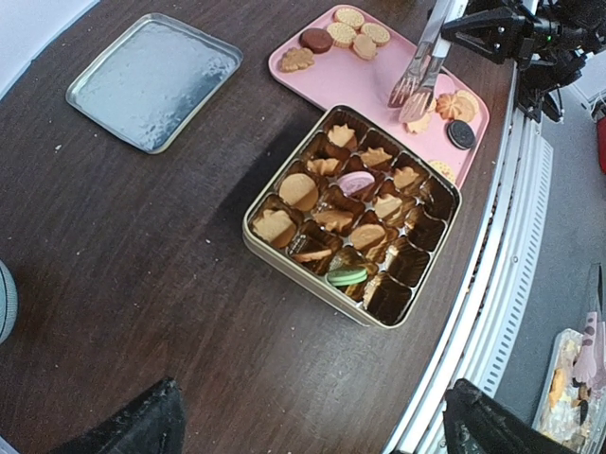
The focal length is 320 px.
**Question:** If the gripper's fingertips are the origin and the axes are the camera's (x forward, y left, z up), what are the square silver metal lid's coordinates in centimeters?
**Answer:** (24.6, 20.9, 24.7)

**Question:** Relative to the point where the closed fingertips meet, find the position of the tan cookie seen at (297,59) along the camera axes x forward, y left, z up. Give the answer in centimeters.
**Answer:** (28.5, 1.9, 28.8)

